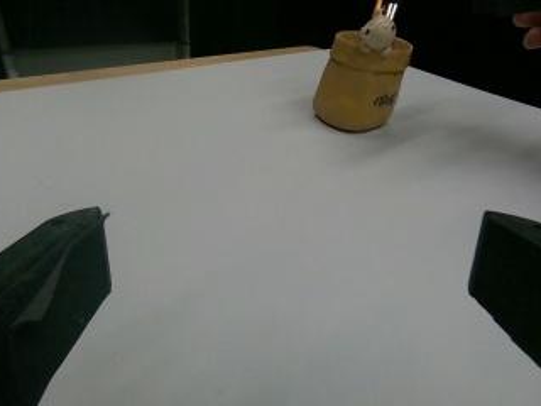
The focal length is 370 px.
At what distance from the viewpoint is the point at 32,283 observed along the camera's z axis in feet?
0.198

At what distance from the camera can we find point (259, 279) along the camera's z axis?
0.643ft

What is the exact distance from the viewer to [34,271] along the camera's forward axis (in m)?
0.061

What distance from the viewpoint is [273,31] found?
1470 mm

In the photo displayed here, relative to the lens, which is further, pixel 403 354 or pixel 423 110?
pixel 423 110

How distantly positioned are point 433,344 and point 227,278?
10.6 centimetres

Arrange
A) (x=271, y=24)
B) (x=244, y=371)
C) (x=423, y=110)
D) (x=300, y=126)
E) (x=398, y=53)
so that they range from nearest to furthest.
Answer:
1. (x=244, y=371)
2. (x=398, y=53)
3. (x=300, y=126)
4. (x=423, y=110)
5. (x=271, y=24)

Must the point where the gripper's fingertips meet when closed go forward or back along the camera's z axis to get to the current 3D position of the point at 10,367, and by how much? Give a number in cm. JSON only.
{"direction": "back", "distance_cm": 5.9}

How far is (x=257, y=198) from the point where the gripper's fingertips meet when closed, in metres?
0.143

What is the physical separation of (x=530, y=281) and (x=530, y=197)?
0.281 metres

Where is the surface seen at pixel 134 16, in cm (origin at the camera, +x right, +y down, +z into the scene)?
(-59.0, -81.0, 155.5)

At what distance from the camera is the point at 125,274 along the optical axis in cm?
18.6

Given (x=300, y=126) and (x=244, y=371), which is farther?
(x=300, y=126)

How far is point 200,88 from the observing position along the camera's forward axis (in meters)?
0.417

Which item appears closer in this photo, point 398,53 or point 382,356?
point 382,356

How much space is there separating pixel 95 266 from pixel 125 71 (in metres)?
0.448

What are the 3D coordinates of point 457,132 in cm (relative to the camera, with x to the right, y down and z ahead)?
(19.9, -7.5, 40.0)

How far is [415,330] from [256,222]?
108 millimetres

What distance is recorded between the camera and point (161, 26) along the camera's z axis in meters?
1.622

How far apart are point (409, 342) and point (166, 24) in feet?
5.822

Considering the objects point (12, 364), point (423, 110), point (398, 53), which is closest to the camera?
point (12, 364)

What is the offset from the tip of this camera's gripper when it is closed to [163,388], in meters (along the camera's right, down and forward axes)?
(-0.046, 0.066, 0.029)

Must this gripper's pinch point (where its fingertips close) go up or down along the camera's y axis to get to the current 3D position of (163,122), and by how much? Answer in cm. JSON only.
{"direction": "up", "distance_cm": 8.2}

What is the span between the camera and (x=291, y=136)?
344 millimetres

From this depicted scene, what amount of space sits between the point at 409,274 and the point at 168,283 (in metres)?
0.136

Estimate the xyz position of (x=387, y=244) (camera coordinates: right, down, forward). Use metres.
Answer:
(0.074, 0.026, 0.236)

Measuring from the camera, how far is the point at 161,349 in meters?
0.156
